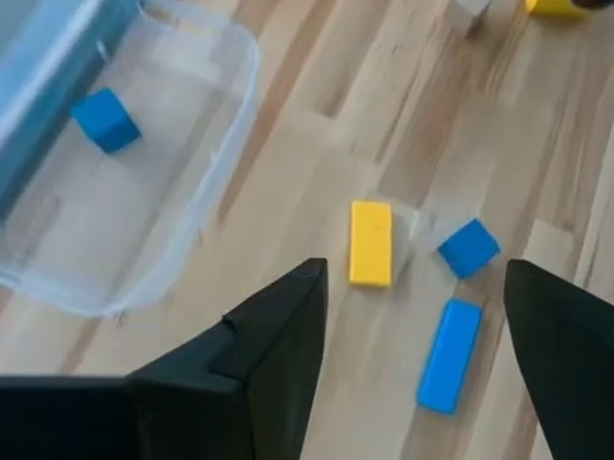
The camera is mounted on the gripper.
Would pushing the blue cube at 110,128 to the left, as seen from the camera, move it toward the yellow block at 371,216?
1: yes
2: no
2: no
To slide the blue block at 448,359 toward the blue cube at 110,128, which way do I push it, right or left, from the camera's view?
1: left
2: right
1: left
